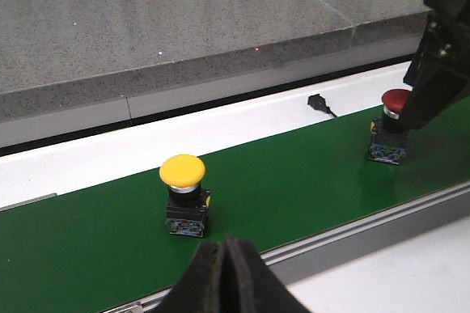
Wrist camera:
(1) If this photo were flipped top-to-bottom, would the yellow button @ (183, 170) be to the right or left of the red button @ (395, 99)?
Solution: left
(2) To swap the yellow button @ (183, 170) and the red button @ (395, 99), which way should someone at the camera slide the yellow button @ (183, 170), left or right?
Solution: right
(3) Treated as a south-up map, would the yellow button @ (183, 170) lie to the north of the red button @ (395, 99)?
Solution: yes
